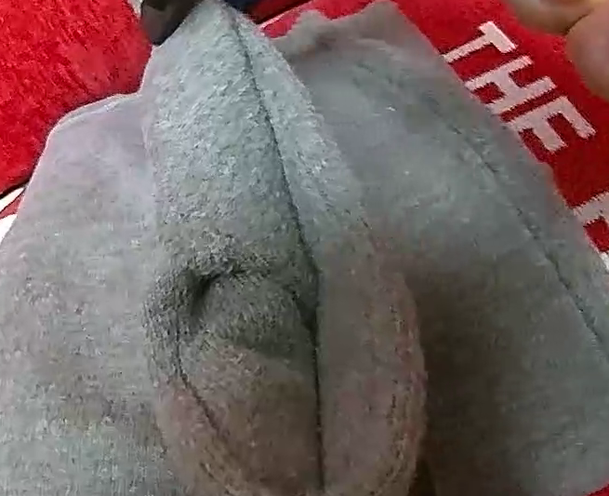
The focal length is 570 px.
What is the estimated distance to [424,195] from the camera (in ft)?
0.559

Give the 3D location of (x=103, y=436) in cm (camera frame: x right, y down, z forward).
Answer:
(-5.3, 4.9, 13.8)

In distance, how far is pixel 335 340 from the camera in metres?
0.096

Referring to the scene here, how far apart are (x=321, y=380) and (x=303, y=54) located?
7.87 inches

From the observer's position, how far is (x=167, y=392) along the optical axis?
9.0cm

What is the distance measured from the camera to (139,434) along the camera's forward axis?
13.6cm

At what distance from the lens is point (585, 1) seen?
71 millimetres

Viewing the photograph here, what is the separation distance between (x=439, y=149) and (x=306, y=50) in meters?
0.112

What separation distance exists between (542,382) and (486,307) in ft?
0.082

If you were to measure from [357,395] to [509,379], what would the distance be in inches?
2.23

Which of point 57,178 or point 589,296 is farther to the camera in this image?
point 57,178

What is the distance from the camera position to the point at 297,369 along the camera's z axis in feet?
0.315

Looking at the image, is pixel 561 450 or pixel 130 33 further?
pixel 130 33

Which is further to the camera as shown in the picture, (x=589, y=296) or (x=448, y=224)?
(x=448, y=224)

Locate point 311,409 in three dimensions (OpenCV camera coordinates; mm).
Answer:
(1, 26, 91)

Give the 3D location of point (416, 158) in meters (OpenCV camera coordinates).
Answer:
(0.036, -0.029, 0.181)

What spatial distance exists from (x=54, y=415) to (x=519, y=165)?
0.152 meters

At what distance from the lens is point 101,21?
12.52 inches

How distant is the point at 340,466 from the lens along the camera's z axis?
0.081 meters

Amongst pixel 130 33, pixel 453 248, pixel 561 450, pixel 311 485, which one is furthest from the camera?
pixel 130 33

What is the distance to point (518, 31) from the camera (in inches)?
9.76

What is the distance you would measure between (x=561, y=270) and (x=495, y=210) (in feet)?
0.091

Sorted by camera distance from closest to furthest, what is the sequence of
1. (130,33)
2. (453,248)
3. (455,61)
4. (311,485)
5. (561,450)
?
1. (311,485)
2. (561,450)
3. (453,248)
4. (455,61)
5. (130,33)
